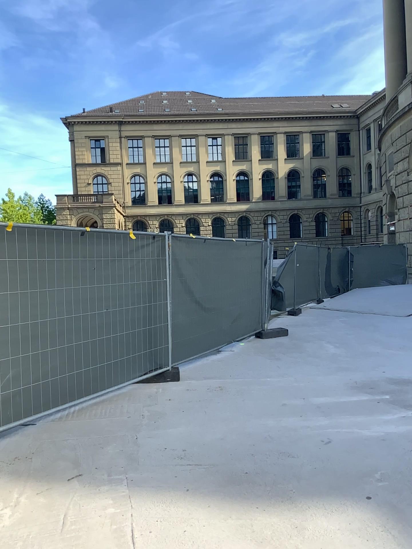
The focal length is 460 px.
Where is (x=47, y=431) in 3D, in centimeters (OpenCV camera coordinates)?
(-146, 150, 422)

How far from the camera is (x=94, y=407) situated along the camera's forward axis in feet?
15.9

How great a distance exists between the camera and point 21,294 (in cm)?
450

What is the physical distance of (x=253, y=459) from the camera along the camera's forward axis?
362 cm

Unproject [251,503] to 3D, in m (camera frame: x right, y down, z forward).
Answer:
(0.30, 1.54, 2.97)

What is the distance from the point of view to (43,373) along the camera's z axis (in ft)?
15.0

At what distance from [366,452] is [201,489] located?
4.75ft

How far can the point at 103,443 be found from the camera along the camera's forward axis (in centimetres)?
394

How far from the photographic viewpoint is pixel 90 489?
3.18 meters

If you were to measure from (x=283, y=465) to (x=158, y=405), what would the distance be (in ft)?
5.89

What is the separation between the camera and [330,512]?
2861 millimetres

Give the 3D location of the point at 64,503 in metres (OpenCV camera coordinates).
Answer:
(-0.92, 1.55, 2.99)

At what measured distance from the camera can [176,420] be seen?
4.48m

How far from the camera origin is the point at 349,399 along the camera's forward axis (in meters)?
4.97

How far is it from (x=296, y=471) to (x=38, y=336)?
9.08 ft
